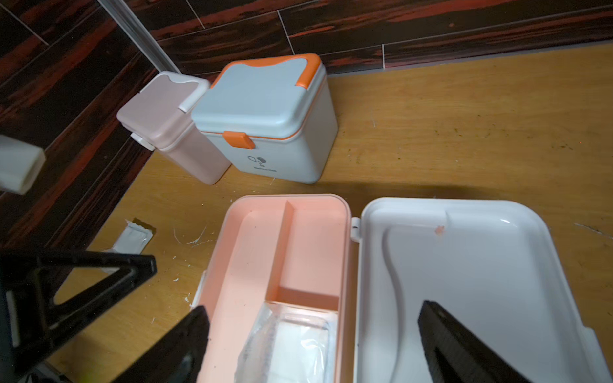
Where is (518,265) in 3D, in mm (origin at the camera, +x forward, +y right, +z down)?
(193, 191, 62)

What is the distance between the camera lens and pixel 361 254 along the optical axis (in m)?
0.21

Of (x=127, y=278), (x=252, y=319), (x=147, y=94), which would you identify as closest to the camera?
(x=127, y=278)

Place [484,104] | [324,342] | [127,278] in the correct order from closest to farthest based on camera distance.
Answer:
[127,278] < [324,342] < [484,104]

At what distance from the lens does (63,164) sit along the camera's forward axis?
55.6 cm

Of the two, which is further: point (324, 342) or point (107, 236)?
point (107, 236)

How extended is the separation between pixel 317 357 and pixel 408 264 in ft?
0.38

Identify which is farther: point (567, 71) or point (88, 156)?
point (88, 156)

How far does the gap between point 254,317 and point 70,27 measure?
772mm

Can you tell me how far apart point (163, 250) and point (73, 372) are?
0.728 feet

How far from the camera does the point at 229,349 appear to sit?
22.9 cm

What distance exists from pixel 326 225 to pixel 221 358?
16.7 centimetres

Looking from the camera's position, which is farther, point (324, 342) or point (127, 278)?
point (324, 342)

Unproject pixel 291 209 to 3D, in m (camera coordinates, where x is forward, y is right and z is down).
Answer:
(0.273, -0.018, 0.020)

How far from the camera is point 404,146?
40.0 centimetres

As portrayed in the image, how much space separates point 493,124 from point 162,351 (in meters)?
0.49

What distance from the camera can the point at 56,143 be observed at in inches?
21.24

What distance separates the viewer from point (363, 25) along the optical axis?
480 mm

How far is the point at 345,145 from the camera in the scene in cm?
44.6

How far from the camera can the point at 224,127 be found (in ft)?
1.17

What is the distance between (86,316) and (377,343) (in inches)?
8.09

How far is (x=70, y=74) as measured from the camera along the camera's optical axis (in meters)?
0.55

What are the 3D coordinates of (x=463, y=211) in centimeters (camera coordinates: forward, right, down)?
(22.0, 15.9, 1.9)
